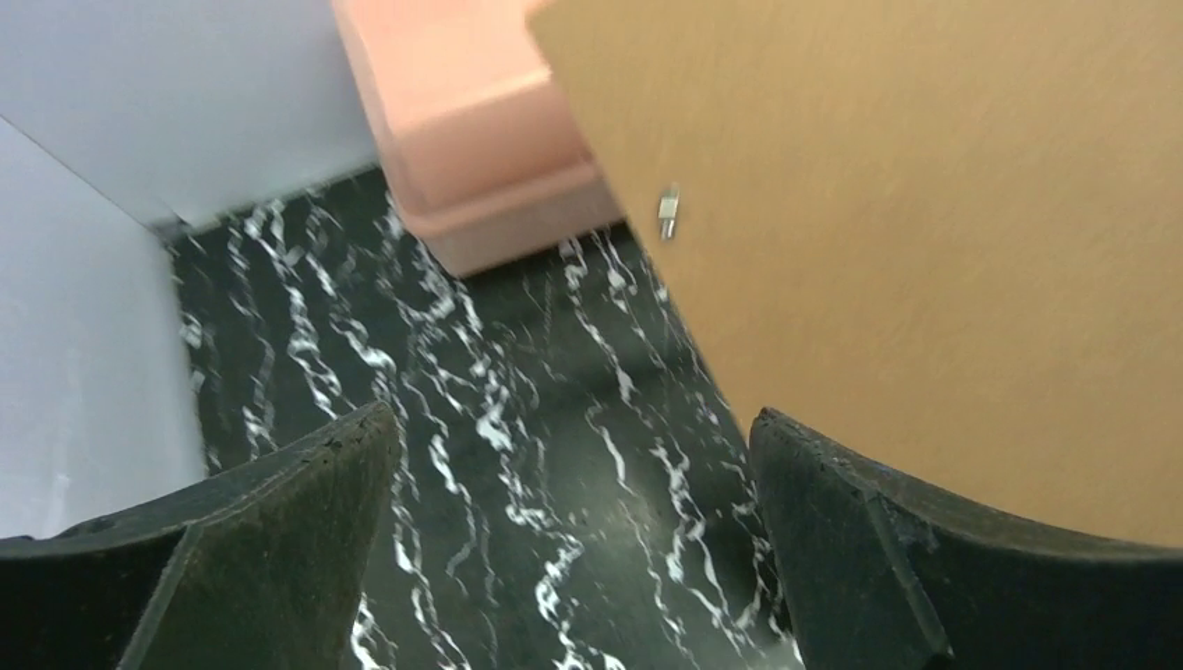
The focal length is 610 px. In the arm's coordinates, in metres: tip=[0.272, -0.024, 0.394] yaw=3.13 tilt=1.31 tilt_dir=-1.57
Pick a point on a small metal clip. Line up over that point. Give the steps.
Small metal clip: at (667, 205)
Going straight down, the gripper lands at: (598, 555)
Gap right in the image: about 0.038 m
Gap up in the image: about 0.116 m
Image right, in the arm's axes = (cos(yaw), sin(yaw)) = (cos(3.13), sin(3.13)) = (-1.000, 0.012)
Image up, in the arm's axes = (-sin(yaw), cos(yaw)) = (-0.012, -1.000)
Move = gap right * image right + gap up * image up = 0.038 * (-1.000, 0.012) + 0.116 * (-0.012, -1.000) = (-0.039, -0.116) m
New position = tip + move = (0.272, -0.024) + (-0.039, -0.116) = (0.233, -0.140) m
Length of the move = sqrt((-0.039)^2 + (-0.116)^2) = 0.122 m
Lined up before moving (within 0.02 m)? 0.122 >= 0.02, so no
